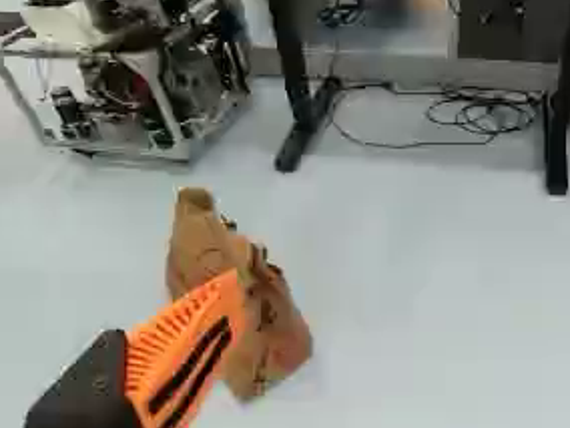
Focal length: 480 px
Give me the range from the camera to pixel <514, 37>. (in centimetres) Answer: I'd estimate 160cm.
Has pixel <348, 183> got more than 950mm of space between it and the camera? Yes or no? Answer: Yes.
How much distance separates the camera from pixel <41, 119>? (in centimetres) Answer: Looks like 197cm.
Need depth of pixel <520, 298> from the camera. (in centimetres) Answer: Roughly 109cm.
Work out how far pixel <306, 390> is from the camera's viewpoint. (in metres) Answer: 1.07m.
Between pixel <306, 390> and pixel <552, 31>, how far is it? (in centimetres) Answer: Just about 144cm.
